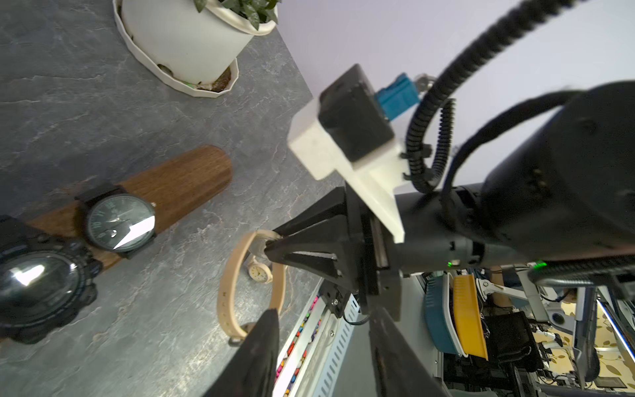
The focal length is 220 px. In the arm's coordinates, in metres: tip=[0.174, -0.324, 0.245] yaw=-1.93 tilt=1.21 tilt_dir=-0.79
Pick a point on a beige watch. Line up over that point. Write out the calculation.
Beige watch: at (228, 294)
Going straight down, the gripper lands at: (152, 334)
Gap right in the picture: about -0.005 m (as if seen from straight overhead; perspective puts the point's pixel right of the landing spot)
Gap up in the picture: about 0.018 m
Picture right, in the arm's axes = (cos(yaw), sin(yaw)) = (cos(-1.93), sin(-1.93)) = (-0.352, -0.936)
Picture up, in the arm's axes = (-sin(yaw), cos(yaw)) = (0.936, -0.352)
Move = gap right * picture right + gap up * picture up = -0.005 * (-0.352, -0.936) + 0.018 * (0.936, -0.352) = (0.019, -0.002) m
Target = tip + move = (0.174, -0.324) + (0.019, -0.002) = (0.193, -0.326) m
Distance to move = sqrt(0.019^2 + (-0.002)^2) = 0.019 m
Lined up before the move (within 0.02 m)? 0.019 < 0.02, so yes
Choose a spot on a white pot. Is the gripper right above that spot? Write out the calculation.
White pot: at (190, 42)
Going straight down, the gripper lands at: (152, 334)
Gap right in the picture: about -0.081 m (as if seen from straight overhead; perspective puts the point's pixel right of the landing spot)
Gap up in the picture: about 0.289 m
Picture right, in the arm's axes = (cos(yaw), sin(yaw)) = (cos(-1.93), sin(-1.93)) = (-0.352, -0.936)
Picture up, in the arm's axes = (-sin(yaw), cos(yaw)) = (0.936, -0.352)
Move = gap right * picture right + gap up * picture up = -0.081 * (-0.352, -0.936) + 0.289 * (0.936, -0.352) = (0.299, -0.026) m
Target = tip + move = (0.174, -0.324) + (0.299, -0.026) = (0.473, -0.350) m
Distance to move = sqrt(0.299^2 + (-0.026)^2) = 0.300 m
Lined up (within 0.02 m)? 0.300 >= 0.02, so no
